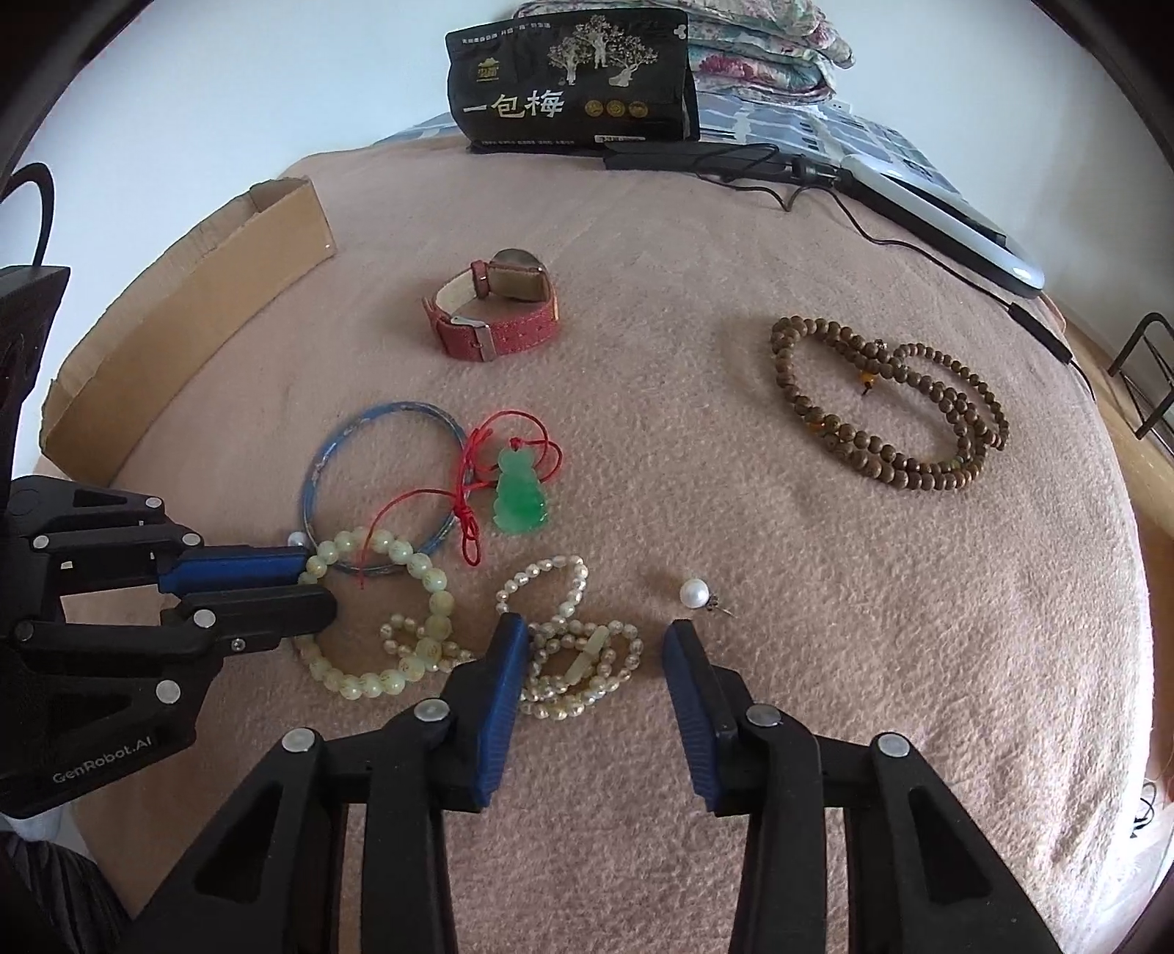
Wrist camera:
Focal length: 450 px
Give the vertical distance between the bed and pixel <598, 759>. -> 0.0 cm
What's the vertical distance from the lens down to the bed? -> 12.4 cm
